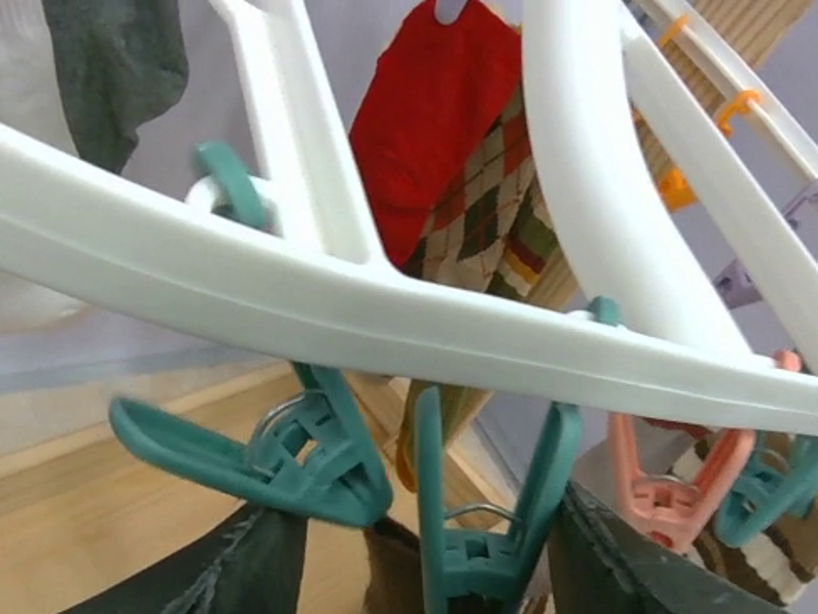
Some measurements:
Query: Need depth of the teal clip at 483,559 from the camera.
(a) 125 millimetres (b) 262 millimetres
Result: a
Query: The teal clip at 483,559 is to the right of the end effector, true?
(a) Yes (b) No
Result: a
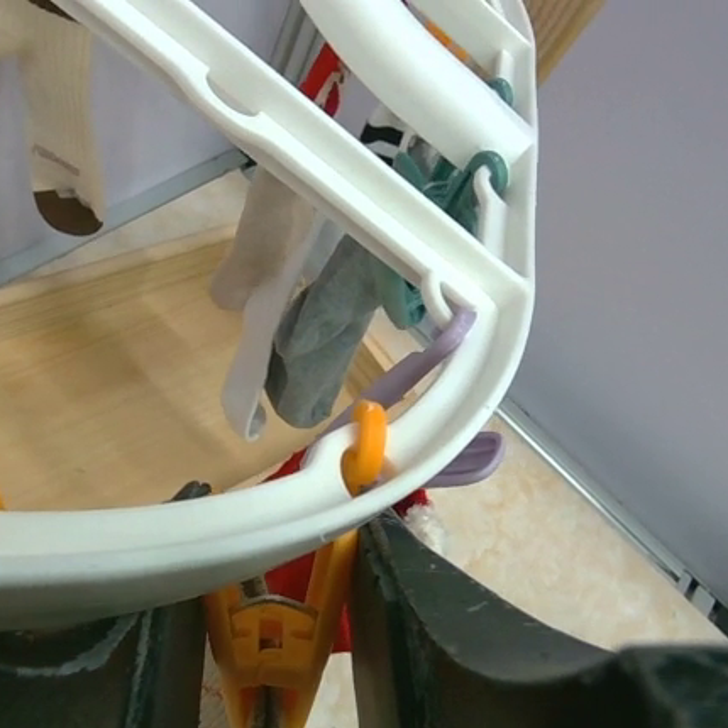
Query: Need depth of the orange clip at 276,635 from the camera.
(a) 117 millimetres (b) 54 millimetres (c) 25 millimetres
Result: a
